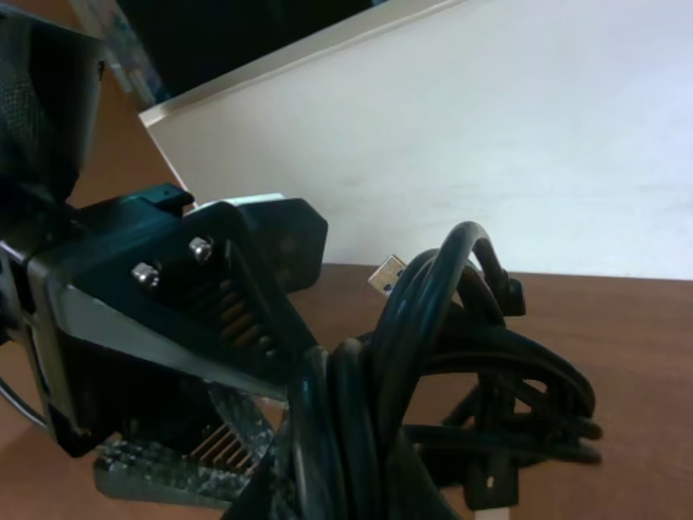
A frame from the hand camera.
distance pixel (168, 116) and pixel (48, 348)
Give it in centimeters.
about 92.6 centimeters
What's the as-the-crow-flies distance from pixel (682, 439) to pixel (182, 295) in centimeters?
about 44.1 centimeters
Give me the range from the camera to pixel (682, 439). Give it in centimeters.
about 39.0 centimeters
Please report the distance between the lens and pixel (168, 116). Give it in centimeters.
about 97.0 centimeters
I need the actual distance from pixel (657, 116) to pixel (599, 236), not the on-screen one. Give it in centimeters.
about 15.9 centimeters
